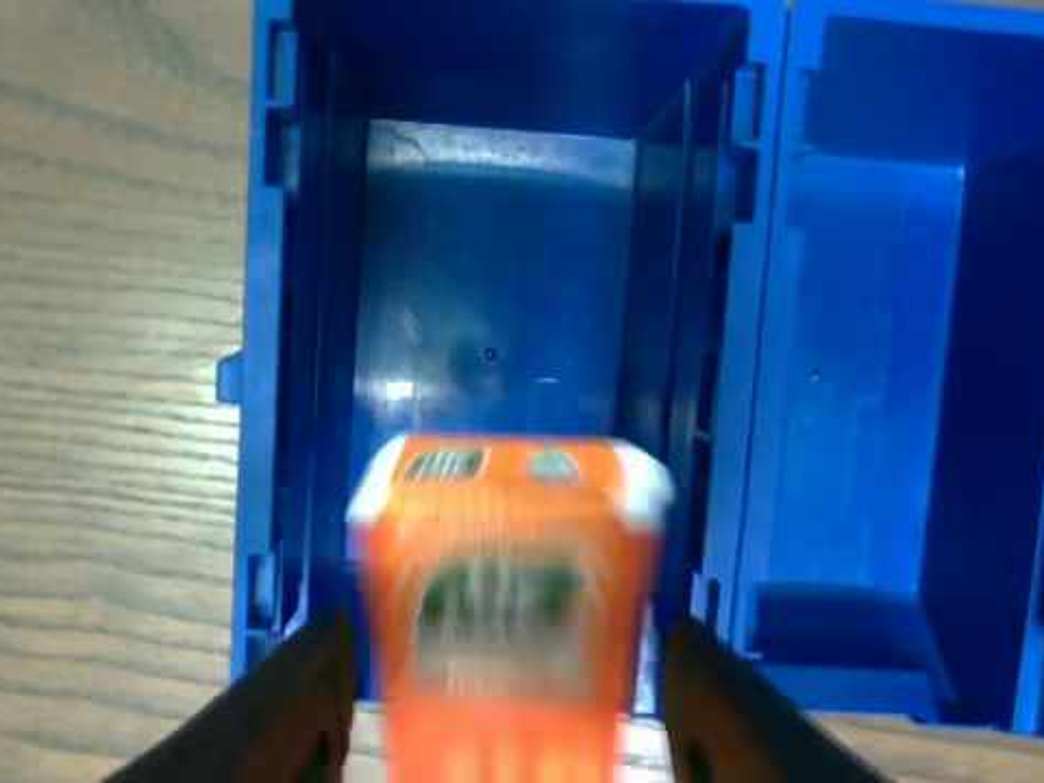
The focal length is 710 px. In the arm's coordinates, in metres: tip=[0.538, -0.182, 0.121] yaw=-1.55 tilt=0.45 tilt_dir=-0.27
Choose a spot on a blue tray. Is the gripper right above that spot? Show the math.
Blue tray: pixel (757, 238)
Where the gripper would land: (467, 493)
Offset right in the image ≈ 0.048 m
Offset up in the image ≈ 0.063 m
Image right, in the arm's axes = (cos(yaw), sin(yaw)) = (cos(-1.55), sin(-1.55)) = (0.021, -1.000)
Image up, in the arm's axes = (-sin(yaw), cos(yaw)) = (1.000, 0.021)
Move = offset right · image right + offset up · image up = 0.048 · (0.021, -1.000) + 0.063 · (1.000, 0.021) = (0.064, -0.047) m
Goal = tip + move = (0.538, -0.182) + (0.064, -0.047) = (0.602, -0.229) m
Length of the move = √(0.064² + (-0.047)²) = 0.079 m
Lined up (within 0.02 m)? 0.079 ≥ 0.02, so no
